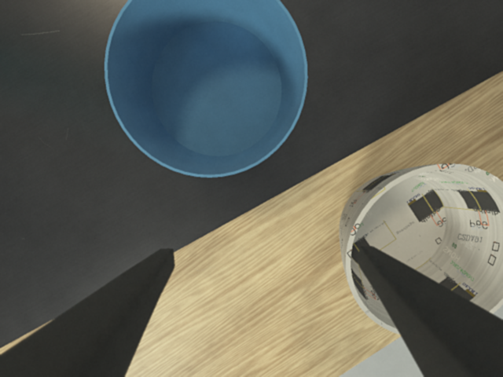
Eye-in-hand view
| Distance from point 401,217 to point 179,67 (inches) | 10 |
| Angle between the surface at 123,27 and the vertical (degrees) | 1 |
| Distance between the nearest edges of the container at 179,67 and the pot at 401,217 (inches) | 3 |
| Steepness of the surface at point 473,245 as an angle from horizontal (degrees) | 76 |
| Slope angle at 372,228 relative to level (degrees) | 0 |
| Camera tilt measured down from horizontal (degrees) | 79 |
